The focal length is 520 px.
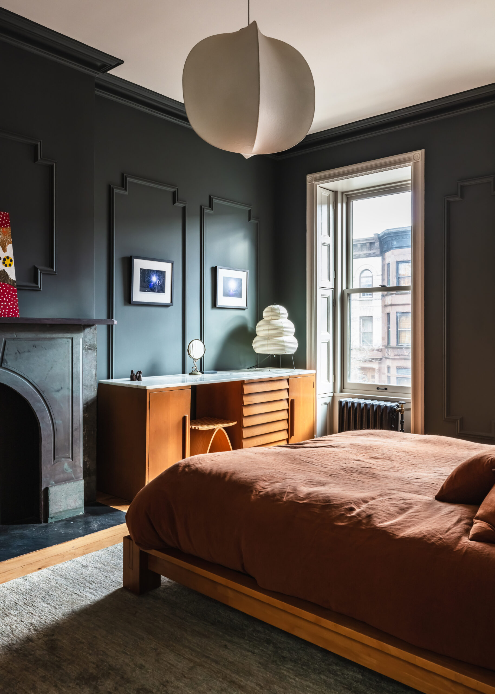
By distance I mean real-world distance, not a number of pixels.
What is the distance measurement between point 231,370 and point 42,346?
194cm

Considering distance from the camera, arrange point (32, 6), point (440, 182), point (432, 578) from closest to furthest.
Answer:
point (432, 578)
point (32, 6)
point (440, 182)

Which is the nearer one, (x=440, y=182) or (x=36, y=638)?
(x=36, y=638)

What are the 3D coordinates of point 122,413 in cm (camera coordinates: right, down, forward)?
(-82, 43, 340)

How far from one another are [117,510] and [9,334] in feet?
4.10

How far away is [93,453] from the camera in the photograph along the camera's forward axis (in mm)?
3404

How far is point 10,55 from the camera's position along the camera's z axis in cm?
302

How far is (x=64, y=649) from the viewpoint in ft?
5.71

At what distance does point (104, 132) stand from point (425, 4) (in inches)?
86.0

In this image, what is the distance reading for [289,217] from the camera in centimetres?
506

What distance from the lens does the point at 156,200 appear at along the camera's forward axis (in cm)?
401

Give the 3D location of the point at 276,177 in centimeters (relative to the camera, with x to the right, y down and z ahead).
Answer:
(29, -169, 517)

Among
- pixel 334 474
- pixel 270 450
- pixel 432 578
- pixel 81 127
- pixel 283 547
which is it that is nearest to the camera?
pixel 432 578

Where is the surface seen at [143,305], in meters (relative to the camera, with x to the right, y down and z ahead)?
(-0.79, -0.31, 3.92)

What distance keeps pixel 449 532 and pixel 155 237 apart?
10.4 feet

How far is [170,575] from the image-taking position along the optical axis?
201 cm

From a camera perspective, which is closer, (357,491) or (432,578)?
(432,578)

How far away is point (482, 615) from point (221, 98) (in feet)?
5.66

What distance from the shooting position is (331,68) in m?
3.59

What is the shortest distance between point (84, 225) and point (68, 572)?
2.10 meters

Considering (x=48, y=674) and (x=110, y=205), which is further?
(x=110, y=205)

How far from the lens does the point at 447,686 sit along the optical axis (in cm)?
130

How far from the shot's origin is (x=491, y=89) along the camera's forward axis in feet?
12.4
